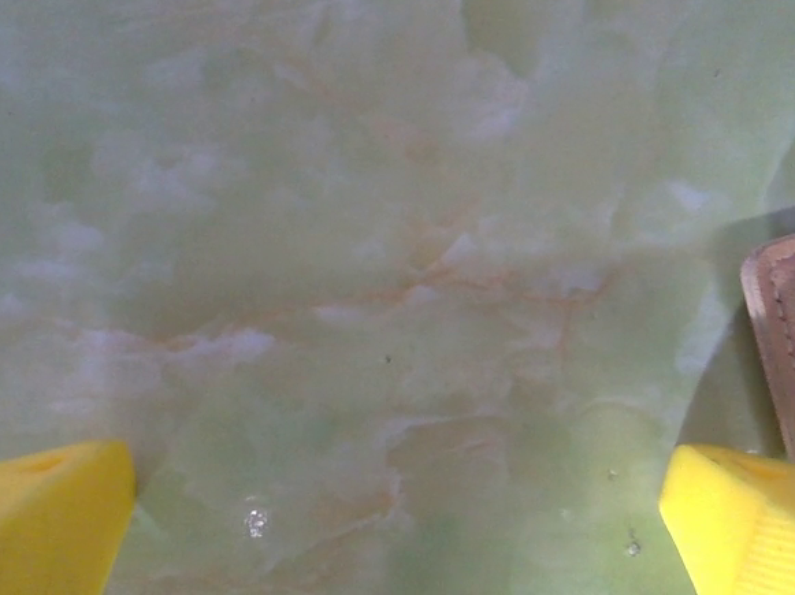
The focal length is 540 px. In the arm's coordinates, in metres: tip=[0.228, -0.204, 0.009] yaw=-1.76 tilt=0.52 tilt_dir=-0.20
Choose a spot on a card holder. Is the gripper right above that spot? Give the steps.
Card holder: pixel (787, 272)
Going straight down, the gripper lands at: (400, 434)
Error right in the picture ≈ 0.066 m
Error up in the picture ≈ 0.029 m
Picture right, in the arm's axes = (cos(yaw), sin(yaw)) = (cos(-1.76), sin(-1.76)) = (-0.188, -0.982)
Picture up, in the arm's axes = (-sin(yaw), cos(yaw)) = (0.982, -0.188)
Move = error right · picture right + error up · picture up = 0.066 · (-0.188, -0.982) + 0.029 · (0.982, -0.188) = (0.016, -0.070) m
New position = tip + move = (0.228, -0.204) + (0.016, -0.070) = (0.244, -0.274) m
Distance to move = √(0.016² + (-0.070)²) = 0.072 m
Lined up (within 0.02 m)? 0.072 ≥ 0.02, so no
